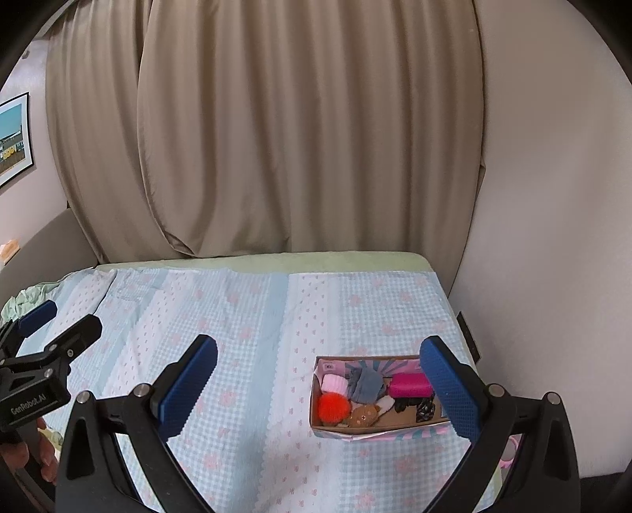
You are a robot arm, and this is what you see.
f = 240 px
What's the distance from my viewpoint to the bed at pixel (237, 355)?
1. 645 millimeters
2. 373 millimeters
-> 1. 645 millimeters
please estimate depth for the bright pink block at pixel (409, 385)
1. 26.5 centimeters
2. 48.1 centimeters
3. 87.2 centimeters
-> 2. 48.1 centimeters
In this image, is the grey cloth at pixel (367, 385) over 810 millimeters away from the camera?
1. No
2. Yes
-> 1. No
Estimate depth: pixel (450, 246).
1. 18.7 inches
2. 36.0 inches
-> 2. 36.0 inches
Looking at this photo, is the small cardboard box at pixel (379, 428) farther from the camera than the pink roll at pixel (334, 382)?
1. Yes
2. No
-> 2. No
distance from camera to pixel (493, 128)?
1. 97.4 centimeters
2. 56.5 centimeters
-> 2. 56.5 centimeters
